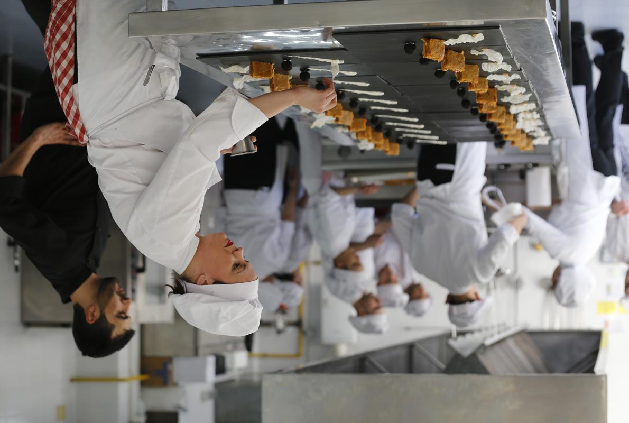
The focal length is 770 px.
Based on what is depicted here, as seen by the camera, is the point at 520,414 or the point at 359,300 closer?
the point at 520,414

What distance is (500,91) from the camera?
241 cm

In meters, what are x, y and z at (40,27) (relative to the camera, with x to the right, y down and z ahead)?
(-0.86, -0.58, 2.43)

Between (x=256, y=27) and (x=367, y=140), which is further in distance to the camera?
(x=367, y=140)

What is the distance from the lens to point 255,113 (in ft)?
6.09

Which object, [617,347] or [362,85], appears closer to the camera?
[362,85]

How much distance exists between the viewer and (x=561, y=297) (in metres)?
5.02

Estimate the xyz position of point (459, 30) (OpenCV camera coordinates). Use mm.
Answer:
(336, -420, 1795)

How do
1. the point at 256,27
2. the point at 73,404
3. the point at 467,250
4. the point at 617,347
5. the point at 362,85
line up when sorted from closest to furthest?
the point at 256,27 < the point at 362,85 < the point at 467,250 < the point at 73,404 < the point at 617,347

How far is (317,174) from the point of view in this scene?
15.3 ft

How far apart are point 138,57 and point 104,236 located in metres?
1.15

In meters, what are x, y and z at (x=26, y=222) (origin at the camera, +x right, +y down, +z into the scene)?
(-0.96, 0.04, 2.59)

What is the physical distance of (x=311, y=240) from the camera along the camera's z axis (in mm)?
5449

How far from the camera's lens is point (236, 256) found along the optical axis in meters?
2.05

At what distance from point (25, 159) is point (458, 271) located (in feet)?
7.89

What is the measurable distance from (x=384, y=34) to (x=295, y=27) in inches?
8.3

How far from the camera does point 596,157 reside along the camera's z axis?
411cm

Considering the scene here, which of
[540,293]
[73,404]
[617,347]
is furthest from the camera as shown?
[540,293]

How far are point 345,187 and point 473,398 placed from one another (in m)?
1.90

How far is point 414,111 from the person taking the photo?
2.79 meters

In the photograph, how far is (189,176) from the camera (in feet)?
5.98

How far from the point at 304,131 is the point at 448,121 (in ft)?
5.12

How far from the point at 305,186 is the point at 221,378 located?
311 centimetres
